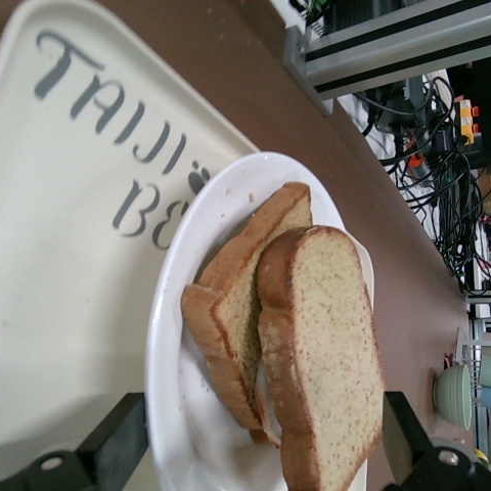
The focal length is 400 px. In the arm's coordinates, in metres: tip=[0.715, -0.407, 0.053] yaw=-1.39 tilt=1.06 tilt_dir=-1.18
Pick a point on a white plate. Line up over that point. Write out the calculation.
White plate: at (171, 338)
Where the gripper would land: (181, 387)
Error right in the picture ~ -0.026 m
Error up in the picture ~ 0.027 m
Picture right, in the arm's axes = (cos(yaw), sin(yaw)) = (cos(-1.39), sin(-1.39)) = (0.180, -0.984)
Picture up, in the arm's axes = (-sin(yaw), cos(yaw)) = (0.984, 0.180)
Move = error right * picture right + error up * picture up = -0.026 * (0.180, -0.984) + 0.027 * (0.984, 0.180) = (0.022, 0.030) m
New position = tip + move = (0.715, -0.407) + (0.022, 0.030) = (0.737, -0.377) m
Length of the move = sqrt(0.022**2 + 0.030**2) = 0.037 m
Lined up before the move (within 0.02 m)? 0.037 >= 0.02, so no
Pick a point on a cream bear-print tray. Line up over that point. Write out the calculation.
Cream bear-print tray: at (43, 256)
Where the gripper would land: (181, 387)
Error right in the picture ~ -0.062 m
Error up in the picture ~ 0.059 m
Picture right, in the arm's axes = (cos(yaw), sin(yaw)) = (cos(-1.39), sin(-1.39)) = (0.180, -0.984)
Picture up, in the arm's axes = (-sin(yaw), cos(yaw)) = (0.984, 0.180)
Move = error right * picture right + error up * picture up = -0.062 * (0.180, -0.984) + 0.059 * (0.984, 0.180) = (0.047, 0.072) m
New position = tip + move = (0.715, -0.407) + (0.047, 0.072) = (0.762, -0.335) m
Length of the move = sqrt(0.047**2 + 0.072**2) = 0.086 m
Lined up before the move (within 0.02 m)? 0.086 >= 0.02, so no
